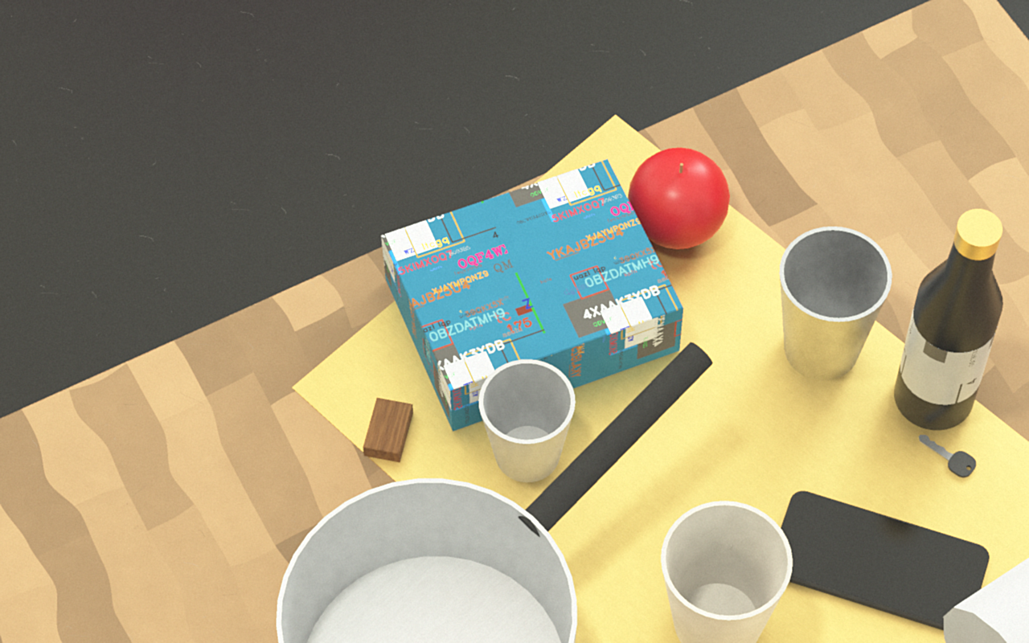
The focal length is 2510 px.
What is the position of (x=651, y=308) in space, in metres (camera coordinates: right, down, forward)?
(0.101, -0.010, 1.846)

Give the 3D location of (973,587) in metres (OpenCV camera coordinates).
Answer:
(0.328, 0.190, 1.790)

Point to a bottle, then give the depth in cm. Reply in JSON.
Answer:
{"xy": [952, 329], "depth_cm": 174.3}

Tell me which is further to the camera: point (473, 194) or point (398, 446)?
point (473, 194)

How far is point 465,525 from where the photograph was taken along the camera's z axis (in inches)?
69.48

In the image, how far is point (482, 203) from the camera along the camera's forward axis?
6.217ft

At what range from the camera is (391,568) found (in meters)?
1.807

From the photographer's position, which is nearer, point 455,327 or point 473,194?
point 455,327

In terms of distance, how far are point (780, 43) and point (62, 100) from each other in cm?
82.1

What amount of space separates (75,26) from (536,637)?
4.461ft

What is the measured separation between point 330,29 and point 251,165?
206mm

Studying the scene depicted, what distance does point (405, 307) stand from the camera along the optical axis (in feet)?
6.185

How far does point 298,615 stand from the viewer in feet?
5.694

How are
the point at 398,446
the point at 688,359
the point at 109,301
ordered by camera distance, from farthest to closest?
the point at 109,301, the point at 398,446, the point at 688,359

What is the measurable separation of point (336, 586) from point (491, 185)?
1056 millimetres

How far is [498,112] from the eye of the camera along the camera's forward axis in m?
2.830

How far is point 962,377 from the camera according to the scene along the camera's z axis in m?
1.797

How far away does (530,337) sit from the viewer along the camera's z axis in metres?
1.835
